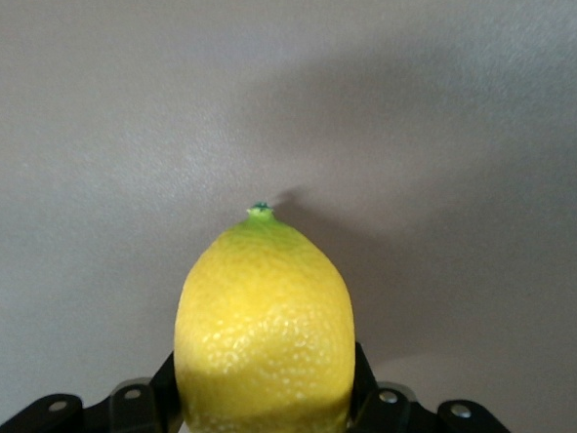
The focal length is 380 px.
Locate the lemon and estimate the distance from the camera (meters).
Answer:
[265, 335], 0.103 meters

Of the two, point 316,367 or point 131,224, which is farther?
point 131,224

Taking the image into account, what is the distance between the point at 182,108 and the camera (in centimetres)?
15.0

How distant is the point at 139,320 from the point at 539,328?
0.572ft

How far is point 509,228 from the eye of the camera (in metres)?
0.15

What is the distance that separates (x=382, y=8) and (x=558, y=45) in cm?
6.4

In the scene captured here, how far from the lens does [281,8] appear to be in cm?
13.9

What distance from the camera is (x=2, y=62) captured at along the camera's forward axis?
0.15m

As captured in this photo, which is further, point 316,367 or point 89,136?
point 89,136

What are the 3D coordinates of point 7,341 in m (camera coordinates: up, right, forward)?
(-0.060, -0.134, 0.180)

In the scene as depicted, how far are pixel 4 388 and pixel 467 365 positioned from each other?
0.725 feet

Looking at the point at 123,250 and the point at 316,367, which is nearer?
the point at 316,367

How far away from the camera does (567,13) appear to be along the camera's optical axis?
0.430ft

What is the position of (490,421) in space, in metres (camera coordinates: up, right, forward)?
(-0.055, 0.054, 0.098)

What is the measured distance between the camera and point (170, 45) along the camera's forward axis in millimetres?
145

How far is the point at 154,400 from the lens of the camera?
113 mm

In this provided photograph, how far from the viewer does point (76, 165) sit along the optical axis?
158mm

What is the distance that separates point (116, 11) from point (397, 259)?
0.15 meters
